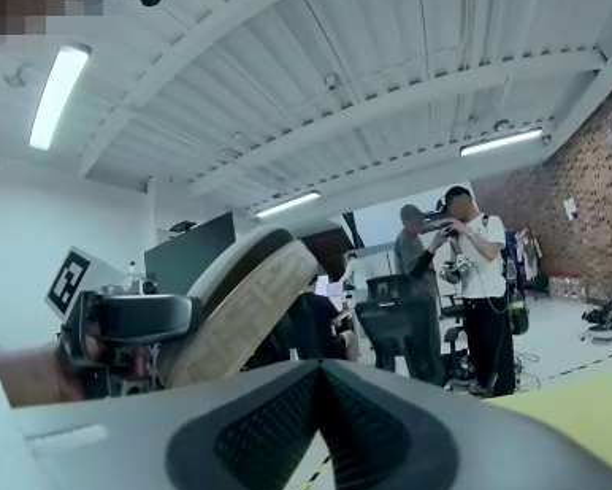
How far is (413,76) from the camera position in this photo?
1.916 meters

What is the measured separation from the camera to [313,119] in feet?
8.205

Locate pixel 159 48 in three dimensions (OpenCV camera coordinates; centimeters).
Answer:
(-110.6, -143.1, 131.2)

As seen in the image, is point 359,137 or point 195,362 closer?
point 195,362

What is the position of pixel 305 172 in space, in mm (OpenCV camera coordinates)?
(-21, -1183, 3771)

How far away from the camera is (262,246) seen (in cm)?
18.2

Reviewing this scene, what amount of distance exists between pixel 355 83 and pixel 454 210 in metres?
1.491

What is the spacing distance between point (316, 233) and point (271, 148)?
8.655ft

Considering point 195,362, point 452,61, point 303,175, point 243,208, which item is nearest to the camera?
point 195,362

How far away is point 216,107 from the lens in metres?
2.082

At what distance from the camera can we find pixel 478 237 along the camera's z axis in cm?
139.9

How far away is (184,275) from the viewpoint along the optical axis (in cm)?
173.8

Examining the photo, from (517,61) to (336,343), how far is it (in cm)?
337.2

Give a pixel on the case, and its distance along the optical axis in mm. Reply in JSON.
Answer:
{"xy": [235, 305], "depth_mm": 158}

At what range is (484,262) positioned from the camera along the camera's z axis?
4.571 ft

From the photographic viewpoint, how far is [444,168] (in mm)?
3551

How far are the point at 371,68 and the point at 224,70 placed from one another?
4.228 feet

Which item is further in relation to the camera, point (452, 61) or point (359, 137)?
point (359, 137)
